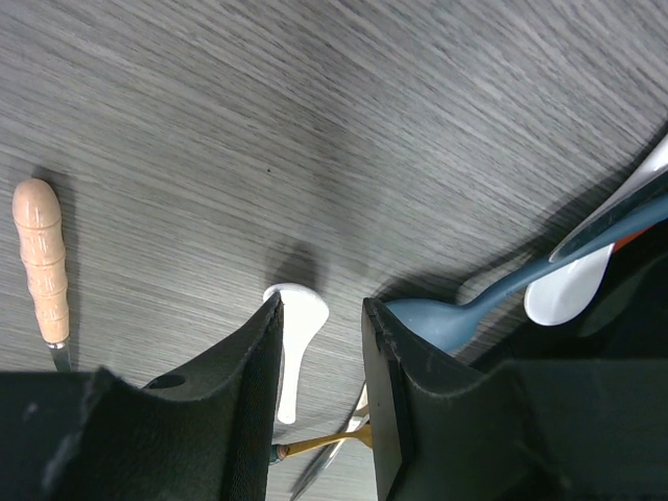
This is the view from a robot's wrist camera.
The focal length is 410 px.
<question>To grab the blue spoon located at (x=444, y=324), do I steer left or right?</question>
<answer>Right.</answer>
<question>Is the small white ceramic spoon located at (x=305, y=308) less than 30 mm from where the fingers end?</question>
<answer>Yep.</answer>
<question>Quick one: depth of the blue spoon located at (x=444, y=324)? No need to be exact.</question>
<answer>154 mm.</answer>
